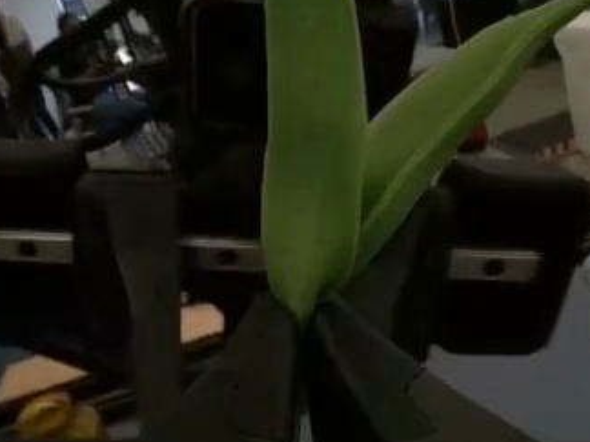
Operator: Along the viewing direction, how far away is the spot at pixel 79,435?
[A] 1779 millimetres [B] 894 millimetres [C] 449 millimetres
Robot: C
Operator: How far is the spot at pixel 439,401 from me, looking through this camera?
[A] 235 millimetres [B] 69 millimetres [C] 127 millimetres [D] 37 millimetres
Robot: B
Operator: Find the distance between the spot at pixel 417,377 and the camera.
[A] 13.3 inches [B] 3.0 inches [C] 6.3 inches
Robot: B
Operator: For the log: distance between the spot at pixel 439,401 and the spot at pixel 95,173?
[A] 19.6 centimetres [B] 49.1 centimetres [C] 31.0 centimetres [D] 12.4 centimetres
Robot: D
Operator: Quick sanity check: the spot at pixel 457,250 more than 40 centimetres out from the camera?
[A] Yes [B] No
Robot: B
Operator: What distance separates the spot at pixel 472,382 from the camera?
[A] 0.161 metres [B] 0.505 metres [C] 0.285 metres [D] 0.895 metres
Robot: B
